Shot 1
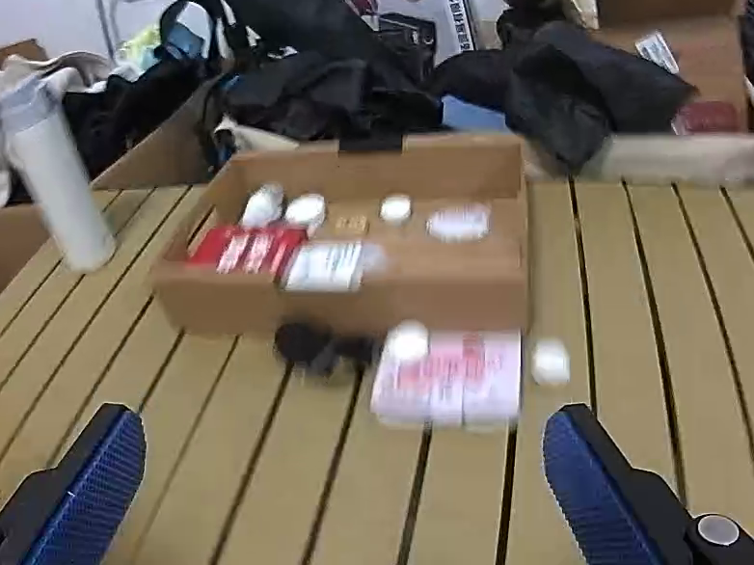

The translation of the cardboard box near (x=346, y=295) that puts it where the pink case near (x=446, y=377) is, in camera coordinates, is 3 in right, 2 in down and 2 in back.
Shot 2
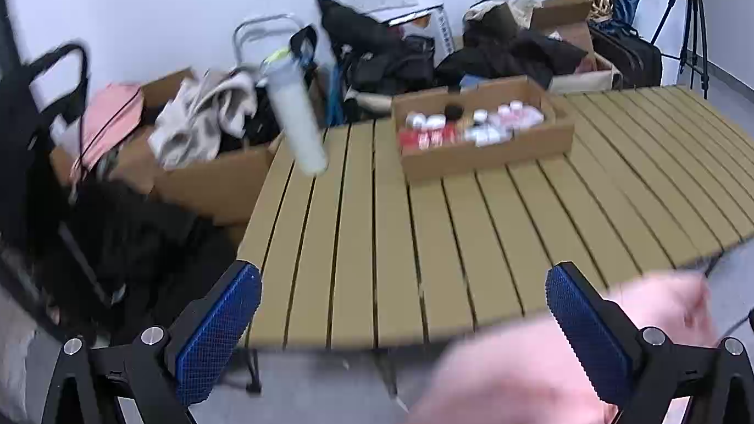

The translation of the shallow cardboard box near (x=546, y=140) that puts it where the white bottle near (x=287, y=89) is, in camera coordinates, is 17 in left, 3 in up and 0 in back.
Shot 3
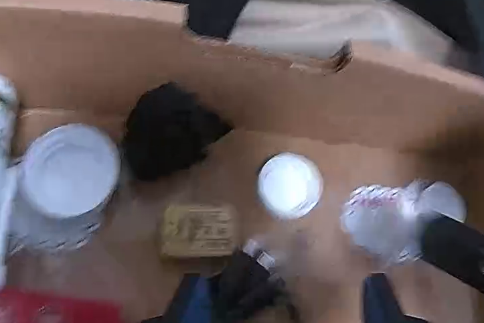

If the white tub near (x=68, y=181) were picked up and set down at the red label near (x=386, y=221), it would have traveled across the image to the right.
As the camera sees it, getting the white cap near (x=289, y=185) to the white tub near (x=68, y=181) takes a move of 3 in left, 0 in up and 2 in back.
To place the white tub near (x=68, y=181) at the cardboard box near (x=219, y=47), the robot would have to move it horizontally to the right in the image.
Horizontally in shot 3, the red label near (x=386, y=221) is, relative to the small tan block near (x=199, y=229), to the right.
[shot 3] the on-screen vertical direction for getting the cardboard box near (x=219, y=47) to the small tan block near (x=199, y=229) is down
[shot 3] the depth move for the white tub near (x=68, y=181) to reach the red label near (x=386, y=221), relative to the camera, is farther
